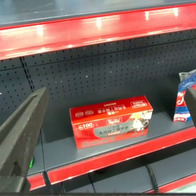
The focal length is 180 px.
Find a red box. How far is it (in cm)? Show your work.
Pixel: (112, 121)
Edge pixels: (72, 129), (151, 114)
Apparent span = sqrt((151 - 72)^2 + (129 - 114)^2) = 80 px
True span: about 23.7 cm
Distance from the camera = focal length * true span / apparent span = 180 * 23.7 / 80 = 53.3 cm
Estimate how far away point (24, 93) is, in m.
0.69
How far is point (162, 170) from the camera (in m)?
0.91
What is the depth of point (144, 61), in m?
0.76
